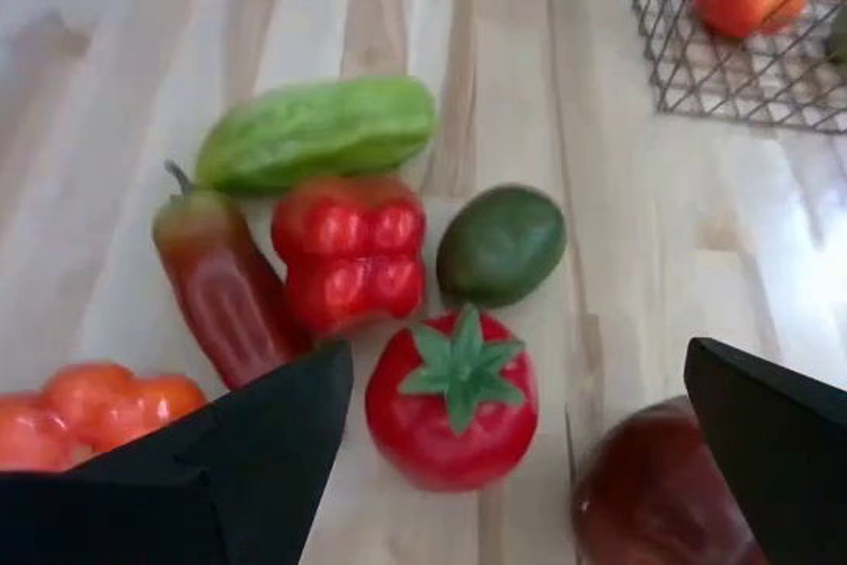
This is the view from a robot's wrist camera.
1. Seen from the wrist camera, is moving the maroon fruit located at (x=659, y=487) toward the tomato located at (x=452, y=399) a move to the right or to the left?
Left.
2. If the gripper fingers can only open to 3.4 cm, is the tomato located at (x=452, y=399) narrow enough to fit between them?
Nope.
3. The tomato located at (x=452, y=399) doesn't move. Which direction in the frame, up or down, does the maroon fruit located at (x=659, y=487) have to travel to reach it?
Up.
